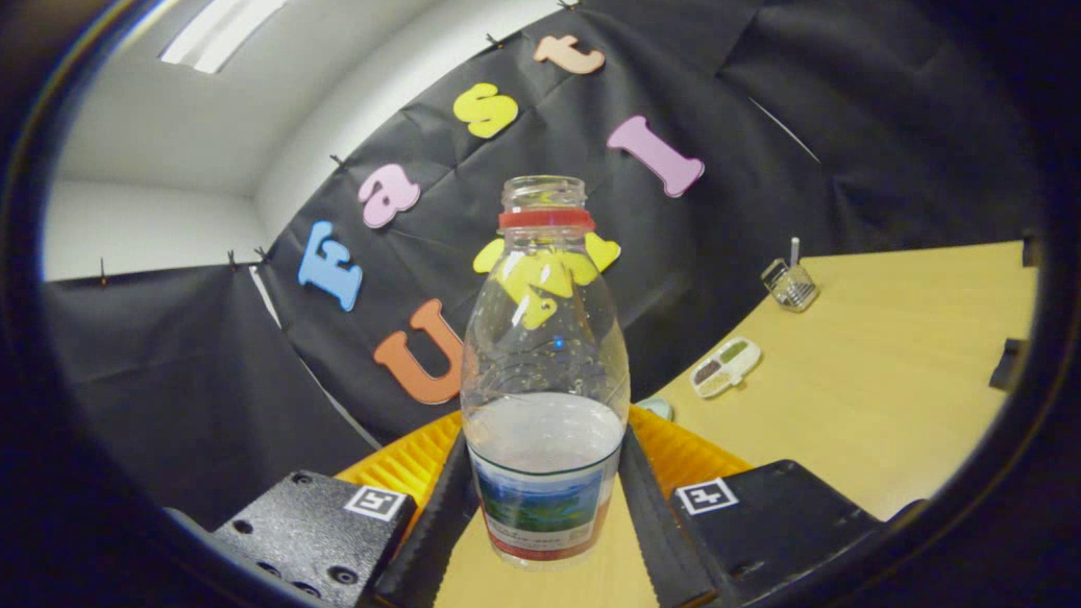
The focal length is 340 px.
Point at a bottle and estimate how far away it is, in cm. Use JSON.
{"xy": [545, 380], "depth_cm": 9.6}
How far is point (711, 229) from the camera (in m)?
0.857
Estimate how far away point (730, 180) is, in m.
0.858
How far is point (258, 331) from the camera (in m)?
0.945
